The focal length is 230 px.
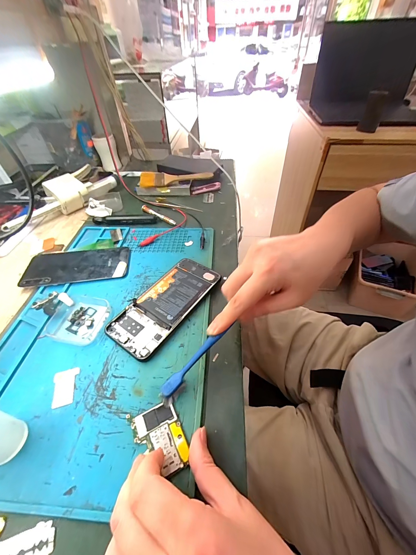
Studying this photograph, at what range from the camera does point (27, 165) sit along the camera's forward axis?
655mm

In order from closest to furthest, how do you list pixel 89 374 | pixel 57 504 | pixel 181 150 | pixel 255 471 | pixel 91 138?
pixel 57 504 → pixel 89 374 → pixel 255 471 → pixel 91 138 → pixel 181 150

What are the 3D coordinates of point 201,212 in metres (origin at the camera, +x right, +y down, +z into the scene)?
(-0.014, -0.130, 0.464)

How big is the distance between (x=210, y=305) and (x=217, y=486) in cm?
18.6

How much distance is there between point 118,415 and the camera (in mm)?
222

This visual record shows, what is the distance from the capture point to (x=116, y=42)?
4.388 ft

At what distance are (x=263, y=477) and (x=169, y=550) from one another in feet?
0.959

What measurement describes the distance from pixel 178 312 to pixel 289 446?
293 millimetres

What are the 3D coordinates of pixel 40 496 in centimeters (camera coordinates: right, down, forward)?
(-13.4, 17.4, 18.3)

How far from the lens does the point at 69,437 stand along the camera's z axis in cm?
21.2

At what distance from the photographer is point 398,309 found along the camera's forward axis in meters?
1.103

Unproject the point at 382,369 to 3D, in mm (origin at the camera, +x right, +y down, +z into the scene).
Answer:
(247, 130, 326)

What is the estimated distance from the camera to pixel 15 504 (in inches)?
7.09

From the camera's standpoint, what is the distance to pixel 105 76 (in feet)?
1.594

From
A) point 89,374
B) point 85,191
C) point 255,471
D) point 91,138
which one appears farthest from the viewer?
point 91,138

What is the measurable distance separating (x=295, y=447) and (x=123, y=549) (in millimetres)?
324

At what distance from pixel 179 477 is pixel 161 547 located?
67mm

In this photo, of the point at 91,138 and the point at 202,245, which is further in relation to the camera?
the point at 91,138

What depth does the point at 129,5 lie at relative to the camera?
144.3 centimetres

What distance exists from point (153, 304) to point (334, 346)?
38.8 cm

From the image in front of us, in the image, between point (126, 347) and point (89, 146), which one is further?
point (89, 146)

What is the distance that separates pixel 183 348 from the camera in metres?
0.267

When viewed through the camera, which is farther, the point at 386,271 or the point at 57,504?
the point at 386,271
